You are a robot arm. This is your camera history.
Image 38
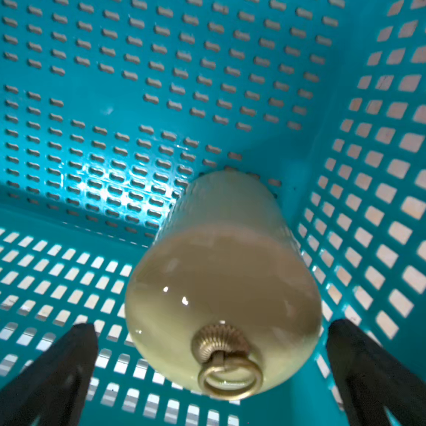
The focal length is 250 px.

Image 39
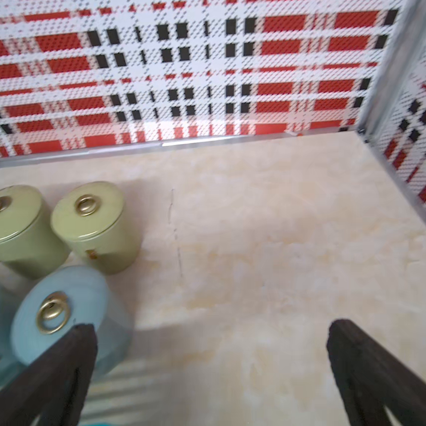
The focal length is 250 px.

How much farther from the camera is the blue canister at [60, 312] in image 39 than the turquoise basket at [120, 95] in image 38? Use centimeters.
5.0 cm
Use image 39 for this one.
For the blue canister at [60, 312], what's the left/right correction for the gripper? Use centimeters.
left 12.9 cm
